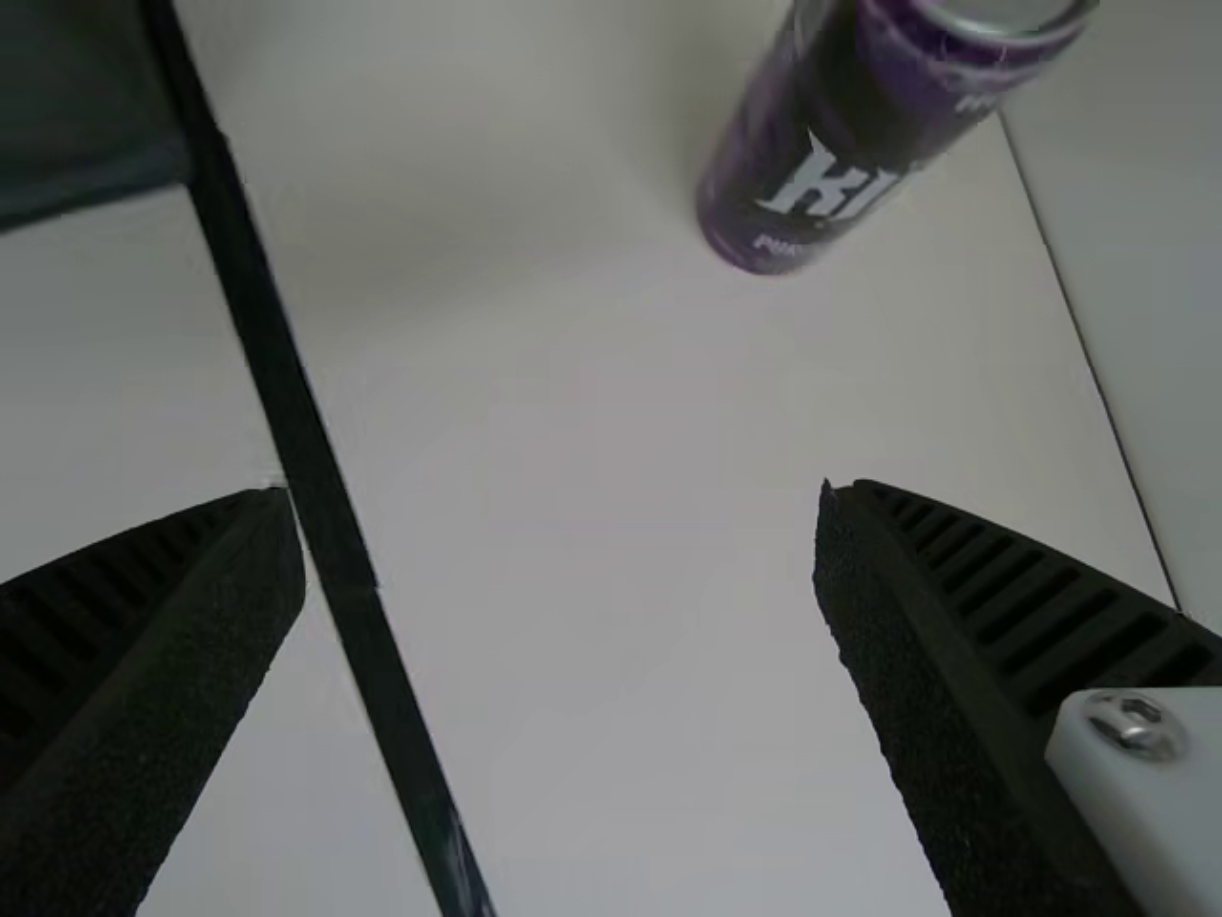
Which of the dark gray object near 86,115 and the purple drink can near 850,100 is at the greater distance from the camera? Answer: The dark gray object.
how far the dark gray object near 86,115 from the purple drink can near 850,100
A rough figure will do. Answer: 24 cm.
